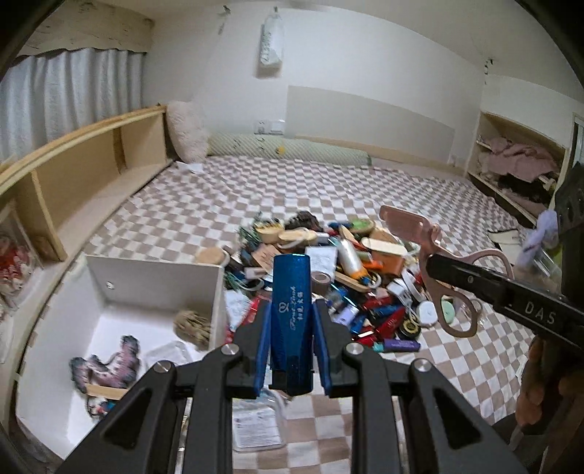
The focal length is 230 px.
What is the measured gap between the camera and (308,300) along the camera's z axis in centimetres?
12.2

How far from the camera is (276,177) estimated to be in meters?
0.910

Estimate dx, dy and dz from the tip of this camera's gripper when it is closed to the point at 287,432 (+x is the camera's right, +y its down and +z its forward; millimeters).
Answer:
(-4, 207, 93)

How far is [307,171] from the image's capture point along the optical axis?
3.234 ft

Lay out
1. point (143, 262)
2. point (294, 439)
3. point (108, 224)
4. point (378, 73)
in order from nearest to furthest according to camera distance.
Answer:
point (294, 439) < point (143, 262) < point (108, 224) < point (378, 73)

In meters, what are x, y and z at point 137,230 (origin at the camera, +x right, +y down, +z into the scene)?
(-0.425, -0.054, 0.520)

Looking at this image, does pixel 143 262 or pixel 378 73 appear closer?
pixel 143 262

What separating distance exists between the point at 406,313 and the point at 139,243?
0.640 m

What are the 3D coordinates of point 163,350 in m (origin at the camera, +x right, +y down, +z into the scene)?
(-0.195, 0.155, 0.281)

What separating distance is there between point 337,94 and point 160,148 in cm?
96.6

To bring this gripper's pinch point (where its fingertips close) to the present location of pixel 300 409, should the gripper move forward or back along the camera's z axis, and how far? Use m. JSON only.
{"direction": "forward", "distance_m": 0.125}

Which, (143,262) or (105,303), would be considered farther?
(105,303)

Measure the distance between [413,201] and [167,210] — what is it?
956 millimetres

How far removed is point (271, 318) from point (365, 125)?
135.6 centimetres

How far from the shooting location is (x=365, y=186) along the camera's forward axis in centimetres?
93.1

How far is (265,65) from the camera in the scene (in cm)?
83.8

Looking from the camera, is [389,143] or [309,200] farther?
[389,143]

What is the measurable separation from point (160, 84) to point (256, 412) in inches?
59.79

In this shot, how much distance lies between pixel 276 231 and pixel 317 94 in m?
0.955

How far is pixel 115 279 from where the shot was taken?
0.978ft

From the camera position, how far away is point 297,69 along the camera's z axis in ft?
3.018

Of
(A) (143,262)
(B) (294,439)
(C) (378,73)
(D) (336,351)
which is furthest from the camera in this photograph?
(C) (378,73)

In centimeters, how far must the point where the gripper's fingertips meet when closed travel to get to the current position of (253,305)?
22.4

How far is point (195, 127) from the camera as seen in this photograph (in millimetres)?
858

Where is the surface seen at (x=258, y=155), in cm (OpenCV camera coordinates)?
(-16.1, -48.7, 108.4)

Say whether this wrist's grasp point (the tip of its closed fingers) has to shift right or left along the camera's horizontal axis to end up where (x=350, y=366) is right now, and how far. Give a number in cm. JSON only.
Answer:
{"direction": "right", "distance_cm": 2.3}

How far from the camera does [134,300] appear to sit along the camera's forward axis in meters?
0.328
